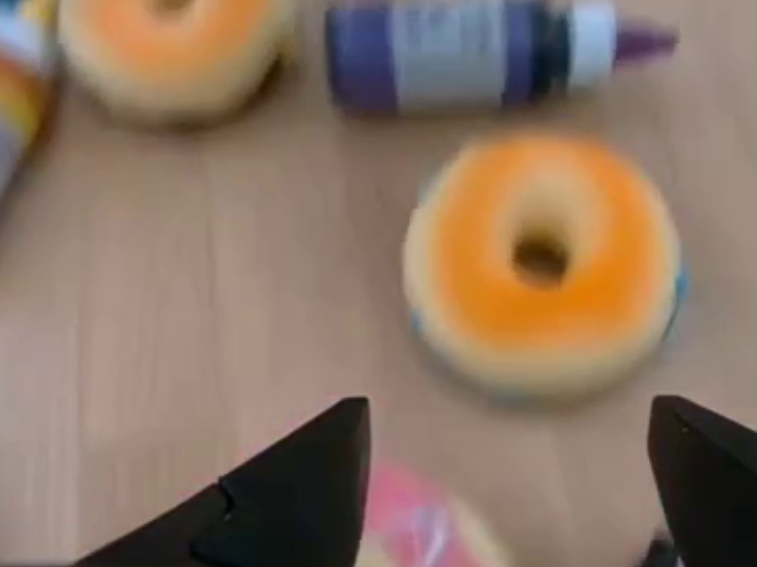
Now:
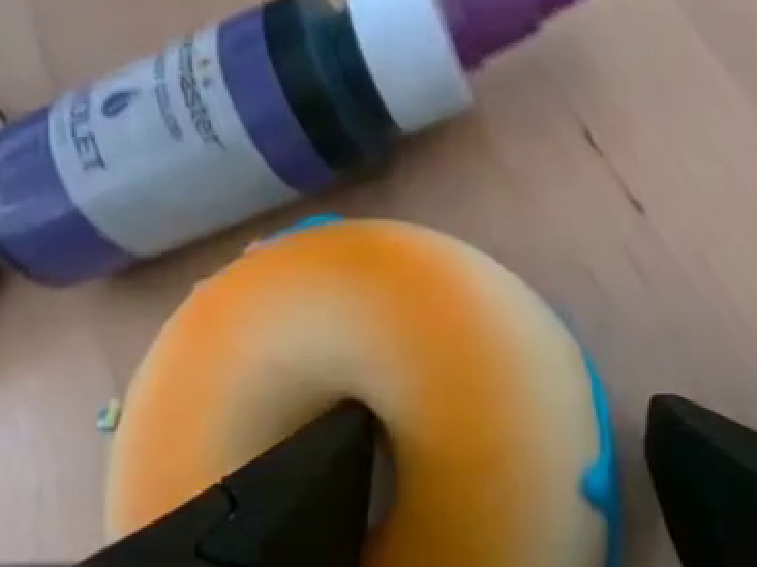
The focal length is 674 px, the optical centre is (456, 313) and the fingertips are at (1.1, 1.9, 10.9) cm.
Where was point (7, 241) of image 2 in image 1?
[342, 68]
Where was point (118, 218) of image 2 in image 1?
[411, 80]
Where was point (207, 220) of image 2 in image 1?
[448, 101]
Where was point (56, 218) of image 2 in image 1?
[375, 67]
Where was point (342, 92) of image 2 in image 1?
[559, 54]
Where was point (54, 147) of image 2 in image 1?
[385, 29]
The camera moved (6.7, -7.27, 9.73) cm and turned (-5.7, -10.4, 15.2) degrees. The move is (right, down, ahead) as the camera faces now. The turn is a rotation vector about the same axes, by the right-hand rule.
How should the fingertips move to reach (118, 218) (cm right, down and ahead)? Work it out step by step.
Match in image 1: (411, 80)
Lens distortion: small
With the camera's turn undone = (411, 80) rotated by (5.7, 10.4, -15.2) degrees = (462, 8)
Disparity in x = 462 - 118 = 344 px
Pixels from centre = 462 - 456 = 6 px
Depth = (focal length · move right - pixels from centre · move ahead) / disparity = (674 · 6.7 - 6 · 9.73) / 344 = (4515.8 - 58.38) / 344 = 4457.42 / 344 = 13.0 cm
Right of the camera = (x - centre x) · depth / focal length = (118 - 456) · 13.0 / 674 = -6.5 cm
Down from the camera = (y - centre y) · depth / focal length = (218 - 313) · 13.0 / 674 = -1.8 cm
From the fingertips = (right, down, depth) - fingertips = (-6.5, -1.8, 13.0) - (1.1, 1.9, 10.9) = (-7.6, -3.7, 2.1) cm
Would closing now pinch that exact spot? no
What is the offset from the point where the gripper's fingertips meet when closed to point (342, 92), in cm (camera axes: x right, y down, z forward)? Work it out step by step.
Match in image 1: (559, 54)
Lens distortion: small
With the camera's turn undone = (559, 54) rotated by (5.7, 10.4, -15.2) degrees = (607, -74)
Disparity in x = 607 - 342 = 265 px
Pixels from centre = 607 - 456 = 151 px
Depth = (focal length · move right - pixels from centre · move ahead) / disparity = (674 · 6.7 - 151 · 9.73) / 265 = (4515.8 - 1469.23) / 265 = 3046.57 / 265 = 11.5 cm
Right of the camera = (x - centre x) · depth / focal length = (342 - 456) · 11.5 / 674 = -1.9 cm
Down from the camera = (y - centre y) · depth / focal length = (92 - 313) · 11.5 / 674 = -3.8 cm
From the fingertips = (right, down, depth) - fingertips = (-1.9, -3.8, 11.5) - (1.1, 1.9, 10.9) = (-3.0, -5.7, 0.6) cm
Would closing now pinch that exact spot? no
